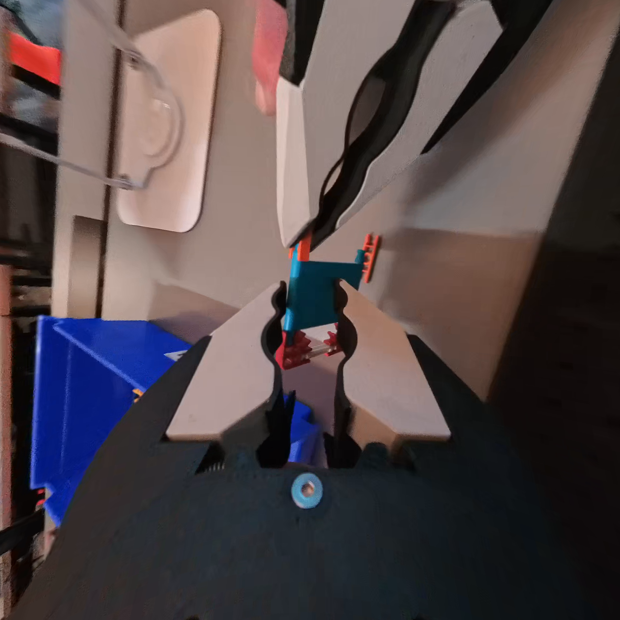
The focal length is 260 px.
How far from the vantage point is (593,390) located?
138 mm

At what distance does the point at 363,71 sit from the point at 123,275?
16.20 inches

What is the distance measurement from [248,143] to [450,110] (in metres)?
0.217

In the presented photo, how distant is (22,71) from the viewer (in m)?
1.258

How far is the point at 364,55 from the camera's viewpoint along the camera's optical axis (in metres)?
0.076

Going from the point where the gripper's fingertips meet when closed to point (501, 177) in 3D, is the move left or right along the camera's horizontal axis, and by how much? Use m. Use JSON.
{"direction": "right", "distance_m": 0.123}

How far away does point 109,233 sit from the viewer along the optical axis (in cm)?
38.5

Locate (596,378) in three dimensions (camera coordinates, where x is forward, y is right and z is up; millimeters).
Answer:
(137, 151, -36)

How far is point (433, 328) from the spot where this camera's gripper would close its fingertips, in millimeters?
102

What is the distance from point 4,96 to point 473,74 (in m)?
1.757

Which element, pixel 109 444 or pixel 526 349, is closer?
pixel 109 444

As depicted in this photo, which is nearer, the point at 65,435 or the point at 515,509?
the point at 515,509

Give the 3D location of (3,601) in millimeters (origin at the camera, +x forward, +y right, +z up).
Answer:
(1467, -1730, -1646)

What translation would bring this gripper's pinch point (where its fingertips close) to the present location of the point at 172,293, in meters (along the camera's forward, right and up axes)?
(0.174, -0.173, 0.005)

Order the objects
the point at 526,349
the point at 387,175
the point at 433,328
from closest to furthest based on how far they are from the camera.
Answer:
the point at 387,175, the point at 526,349, the point at 433,328

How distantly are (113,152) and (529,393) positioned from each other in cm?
53.8

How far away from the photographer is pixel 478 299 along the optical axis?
0.176 metres

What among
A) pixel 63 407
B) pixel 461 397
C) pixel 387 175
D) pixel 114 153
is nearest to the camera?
pixel 461 397

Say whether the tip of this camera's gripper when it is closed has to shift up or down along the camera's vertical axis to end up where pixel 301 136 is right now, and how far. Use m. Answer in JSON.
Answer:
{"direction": "up", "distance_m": 0.042}

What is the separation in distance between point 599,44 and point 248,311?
0.238m

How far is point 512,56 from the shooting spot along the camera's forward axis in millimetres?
92

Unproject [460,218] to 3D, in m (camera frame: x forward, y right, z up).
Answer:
(0.178, 0.103, 0.063)

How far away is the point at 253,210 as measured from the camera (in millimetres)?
261

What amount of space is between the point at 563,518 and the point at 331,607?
19.2 centimetres

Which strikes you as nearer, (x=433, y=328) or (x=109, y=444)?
(x=109, y=444)

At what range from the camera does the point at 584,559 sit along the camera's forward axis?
14.2 centimetres

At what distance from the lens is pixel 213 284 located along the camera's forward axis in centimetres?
29.1
